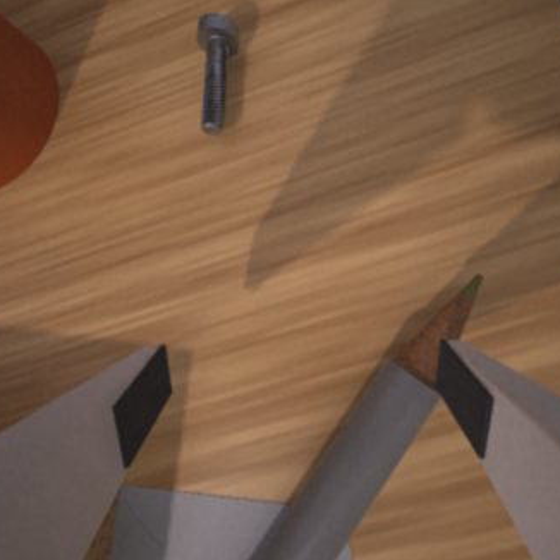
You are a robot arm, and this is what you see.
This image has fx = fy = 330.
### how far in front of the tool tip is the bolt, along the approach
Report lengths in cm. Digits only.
5.7

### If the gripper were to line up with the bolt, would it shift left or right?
left

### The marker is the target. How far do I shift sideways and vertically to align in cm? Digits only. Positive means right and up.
(1.5, -2.5)

